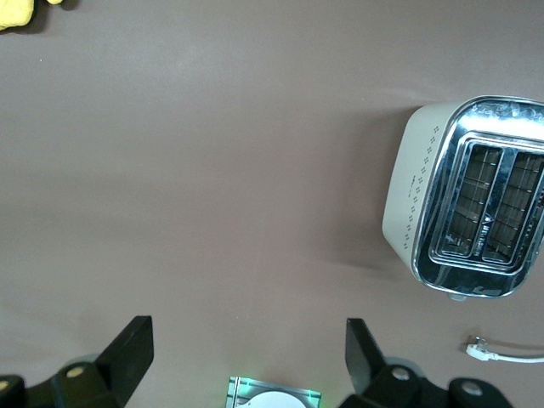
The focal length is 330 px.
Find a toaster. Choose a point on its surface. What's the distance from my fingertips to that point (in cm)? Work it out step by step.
Where the fingertips would meet: at (252, 325), depth ≈ 16.4 cm
Toaster: at (461, 223), depth ≈ 42.5 cm
Ahead = object depth - fingertip depth = 42.5 - 16.4 = 26.1 cm
Right of the fingertips ≈ 25.5 cm
Down from the fingertips ≈ -3.7 cm
Total distance = √(ahead² + right² + down²) = √(26.1² + 25.5² + (-3.7)²) = 36.7 cm
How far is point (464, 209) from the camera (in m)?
0.426
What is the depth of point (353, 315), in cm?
64.0
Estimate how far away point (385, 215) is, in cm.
57.2
